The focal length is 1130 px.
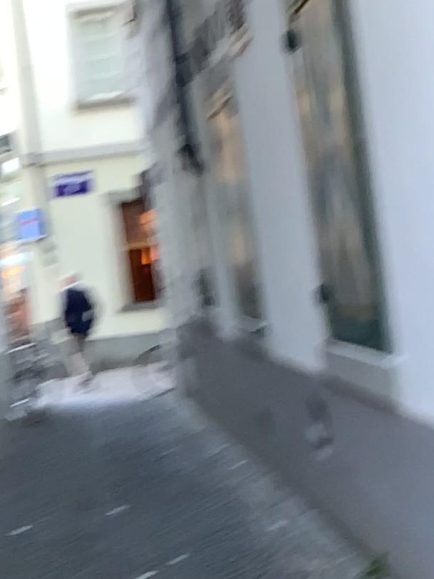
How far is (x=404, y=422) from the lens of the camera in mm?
3874

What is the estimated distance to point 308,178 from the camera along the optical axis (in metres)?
4.75

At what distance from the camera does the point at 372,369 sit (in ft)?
13.9

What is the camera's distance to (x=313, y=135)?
4.61 m

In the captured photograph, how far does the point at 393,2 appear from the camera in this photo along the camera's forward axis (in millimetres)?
3371
